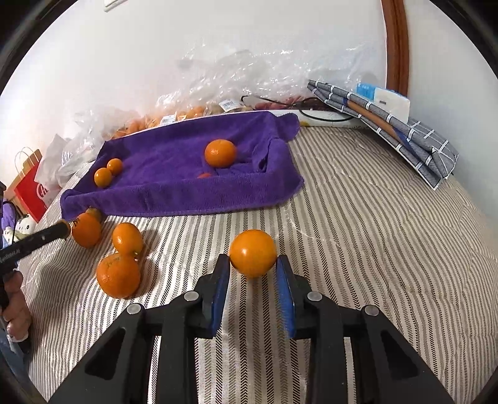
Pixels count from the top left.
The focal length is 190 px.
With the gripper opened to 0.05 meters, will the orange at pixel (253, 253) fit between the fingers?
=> Yes
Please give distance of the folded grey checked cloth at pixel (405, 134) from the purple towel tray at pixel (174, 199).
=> 0.315 meters
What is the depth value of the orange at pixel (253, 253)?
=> 0.107 meters
